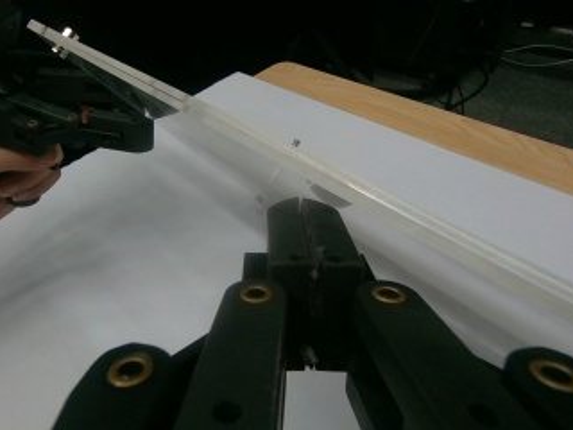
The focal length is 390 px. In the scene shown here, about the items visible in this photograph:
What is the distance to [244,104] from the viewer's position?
530 millimetres

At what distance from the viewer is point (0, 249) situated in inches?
15.06

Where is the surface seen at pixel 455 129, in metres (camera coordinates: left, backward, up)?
(-0.197, -0.468, 0.100)

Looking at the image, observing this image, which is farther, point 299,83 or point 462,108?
point 462,108

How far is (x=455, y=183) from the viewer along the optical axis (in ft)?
1.239

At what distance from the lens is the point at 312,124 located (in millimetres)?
476

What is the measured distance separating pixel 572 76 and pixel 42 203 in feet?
6.309

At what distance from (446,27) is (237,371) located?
5.095 ft

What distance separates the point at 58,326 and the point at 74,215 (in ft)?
0.458

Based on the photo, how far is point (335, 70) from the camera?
155.3 cm

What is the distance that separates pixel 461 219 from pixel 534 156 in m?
0.144

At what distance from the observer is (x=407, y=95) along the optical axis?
5.239ft

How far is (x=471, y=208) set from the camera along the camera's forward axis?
0.354 m

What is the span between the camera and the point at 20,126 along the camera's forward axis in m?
0.218

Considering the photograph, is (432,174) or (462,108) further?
(462,108)

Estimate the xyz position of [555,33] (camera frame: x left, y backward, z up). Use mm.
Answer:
(-1250, -1887, 847)

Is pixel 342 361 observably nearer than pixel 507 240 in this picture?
Yes
